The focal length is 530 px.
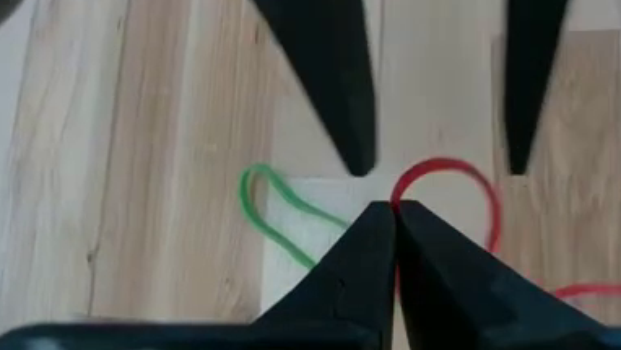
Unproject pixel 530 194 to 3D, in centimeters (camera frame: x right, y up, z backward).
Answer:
(7.9, -0.7, -18.4)

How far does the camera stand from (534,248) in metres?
0.181

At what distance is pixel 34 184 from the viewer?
0.249 metres

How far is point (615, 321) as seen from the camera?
17.1 cm

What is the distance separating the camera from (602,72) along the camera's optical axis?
181 millimetres

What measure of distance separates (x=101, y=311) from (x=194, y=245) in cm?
4.9

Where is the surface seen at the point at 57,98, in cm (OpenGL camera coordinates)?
(-11.8, 3.6, -25.3)

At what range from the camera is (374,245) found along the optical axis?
0.275 ft

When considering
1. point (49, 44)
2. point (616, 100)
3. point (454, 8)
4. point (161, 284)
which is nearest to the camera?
point (616, 100)

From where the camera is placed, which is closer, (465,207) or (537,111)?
(537,111)

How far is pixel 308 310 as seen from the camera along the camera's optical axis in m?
0.065

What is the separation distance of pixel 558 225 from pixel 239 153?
0.412 feet

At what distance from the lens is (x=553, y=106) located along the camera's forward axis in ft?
0.607

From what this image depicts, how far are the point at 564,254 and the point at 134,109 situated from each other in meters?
0.186

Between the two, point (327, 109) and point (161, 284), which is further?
point (161, 284)

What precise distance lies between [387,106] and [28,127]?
0.170 m

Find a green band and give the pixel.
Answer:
(270, 202)

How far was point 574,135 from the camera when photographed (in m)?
0.182
